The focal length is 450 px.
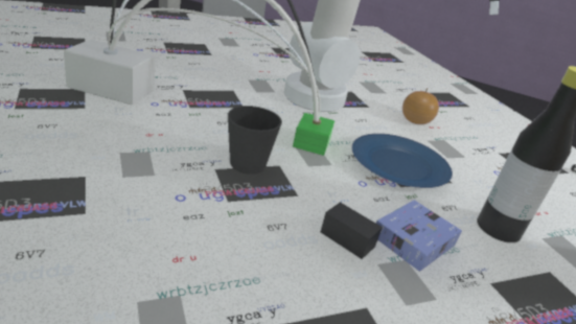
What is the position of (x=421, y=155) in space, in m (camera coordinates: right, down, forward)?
(0.225, -0.012, 0.761)

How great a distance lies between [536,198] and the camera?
56.9 centimetres

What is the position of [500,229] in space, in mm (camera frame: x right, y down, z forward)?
(279, 88, 601)

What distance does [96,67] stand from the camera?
73.0 cm

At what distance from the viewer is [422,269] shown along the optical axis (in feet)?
1.74

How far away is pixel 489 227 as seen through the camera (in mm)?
610

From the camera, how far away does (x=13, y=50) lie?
854mm

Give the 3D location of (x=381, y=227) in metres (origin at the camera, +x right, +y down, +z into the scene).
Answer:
(0.109, 0.076, 0.533)

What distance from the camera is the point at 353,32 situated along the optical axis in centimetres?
140.6

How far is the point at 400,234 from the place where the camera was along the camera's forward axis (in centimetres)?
53.8

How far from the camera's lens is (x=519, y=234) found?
60.2cm

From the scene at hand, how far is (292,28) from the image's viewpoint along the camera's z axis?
0.69 metres
